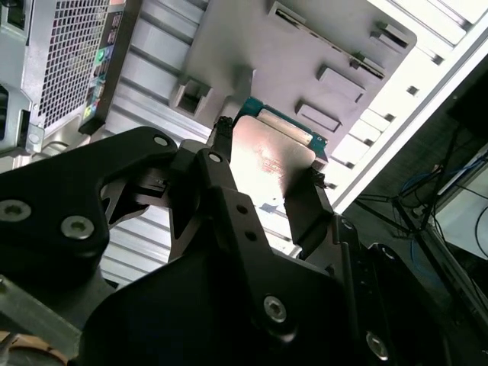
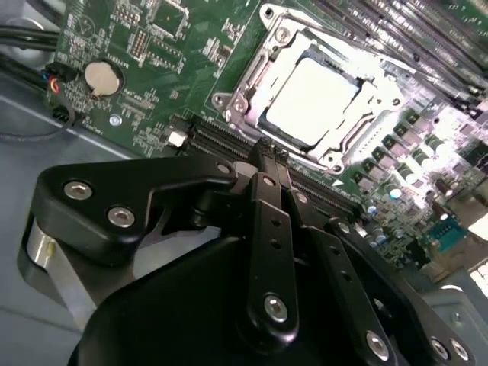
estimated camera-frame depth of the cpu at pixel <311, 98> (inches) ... 7.0
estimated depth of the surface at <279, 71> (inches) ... 6.7
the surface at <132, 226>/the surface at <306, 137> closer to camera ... surface at <132, 226>
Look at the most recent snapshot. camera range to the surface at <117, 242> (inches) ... 2.6
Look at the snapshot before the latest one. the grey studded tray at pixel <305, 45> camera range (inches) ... 13.2
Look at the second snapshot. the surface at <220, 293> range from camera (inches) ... 2.7
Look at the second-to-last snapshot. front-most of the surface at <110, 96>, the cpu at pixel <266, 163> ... cpu at pixel <266, 163>
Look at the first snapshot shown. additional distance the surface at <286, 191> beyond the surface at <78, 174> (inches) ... 3.4
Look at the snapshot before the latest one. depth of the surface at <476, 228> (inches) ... 53.2
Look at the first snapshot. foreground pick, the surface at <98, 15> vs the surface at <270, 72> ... surface at <98, 15>
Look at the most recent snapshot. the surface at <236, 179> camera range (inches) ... 4.5
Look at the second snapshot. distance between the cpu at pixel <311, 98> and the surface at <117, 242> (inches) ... 5.7
